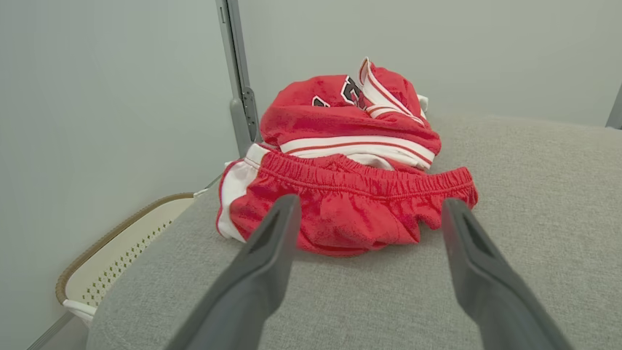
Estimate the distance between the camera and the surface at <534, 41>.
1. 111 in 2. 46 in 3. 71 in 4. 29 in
4
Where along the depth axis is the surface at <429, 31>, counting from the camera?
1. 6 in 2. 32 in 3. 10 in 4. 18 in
2
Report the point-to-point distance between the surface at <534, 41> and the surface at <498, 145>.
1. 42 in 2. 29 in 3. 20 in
3
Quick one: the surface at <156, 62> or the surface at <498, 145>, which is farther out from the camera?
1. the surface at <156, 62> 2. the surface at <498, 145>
1
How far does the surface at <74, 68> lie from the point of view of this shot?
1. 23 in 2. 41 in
1
